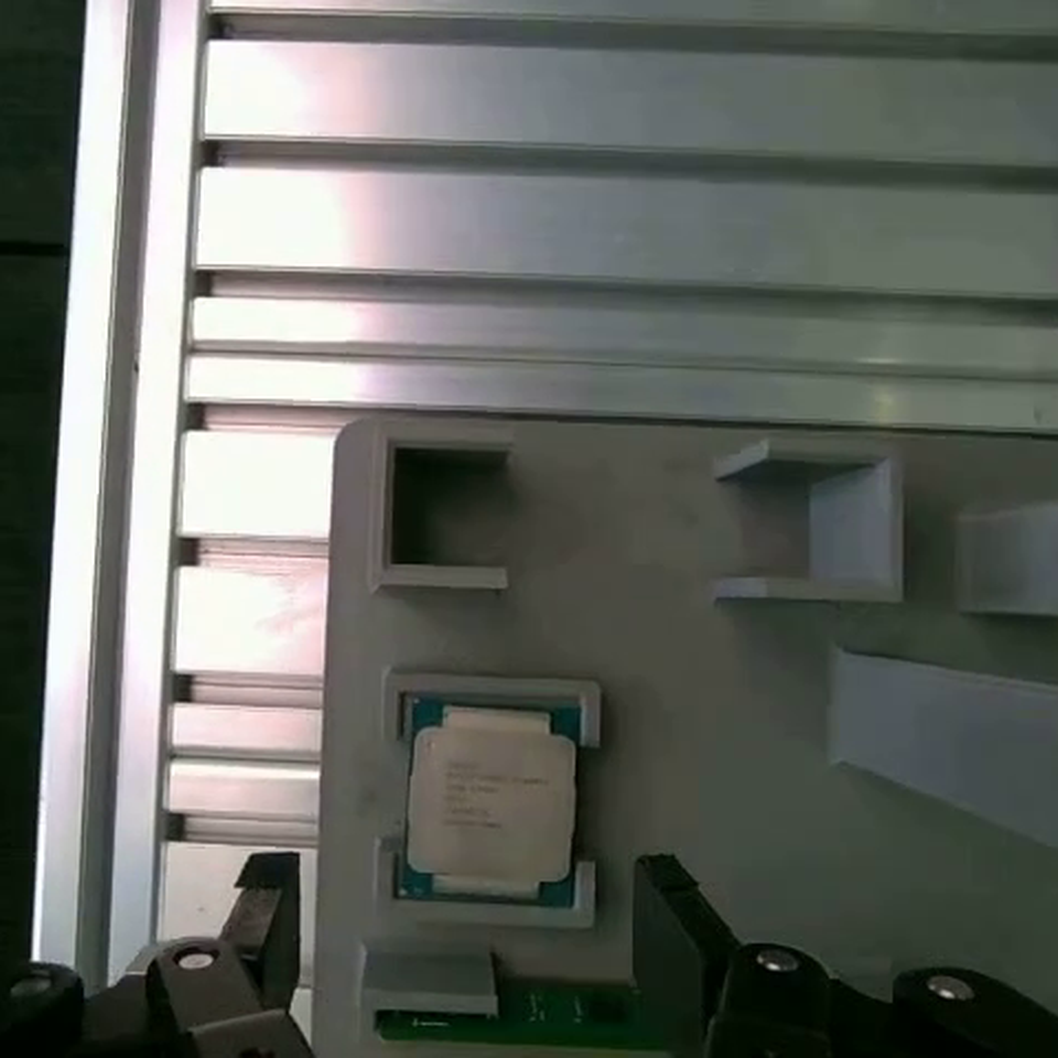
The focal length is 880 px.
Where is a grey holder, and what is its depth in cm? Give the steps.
Position in the image: (849, 483)
Edge pixels: (808, 439), (808, 600)
Span in the image = 600 - 439 = 161 px
Actual span ≈ 3.8 cm
Distance = focal length · actual span / span in the image = 880 · 3.8 / 161 = 20.8 cm
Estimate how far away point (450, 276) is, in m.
0.26
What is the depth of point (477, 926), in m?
0.24
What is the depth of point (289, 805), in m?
0.25
